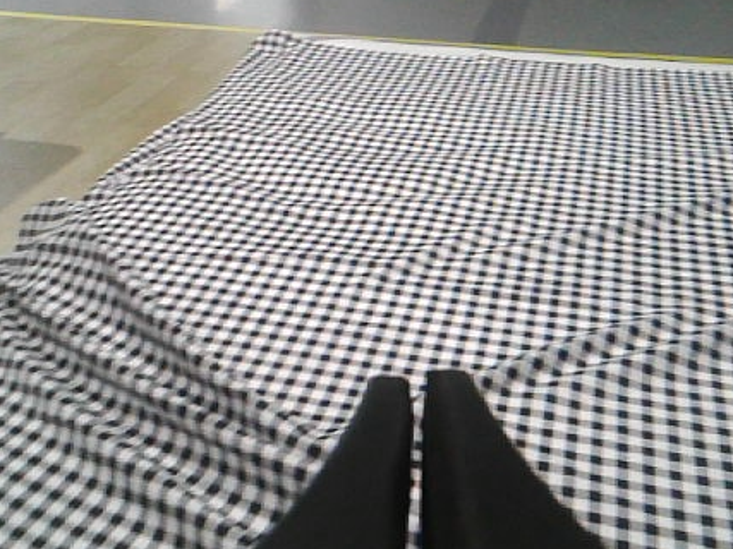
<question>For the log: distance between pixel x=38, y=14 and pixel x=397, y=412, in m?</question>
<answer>The distance from pixel x=38, y=14 to pixel x=397, y=412 is 4.20 meters.</answer>
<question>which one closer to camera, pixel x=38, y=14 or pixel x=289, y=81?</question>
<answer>For pixel x=38, y=14 versus pixel x=289, y=81, closer to the camera is pixel x=289, y=81.</answer>
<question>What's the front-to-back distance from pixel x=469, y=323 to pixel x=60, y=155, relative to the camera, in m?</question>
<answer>Along the optical axis, pixel x=60, y=155 lies beyond pixel x=469, y=323 by 1.68 meters.</answer>
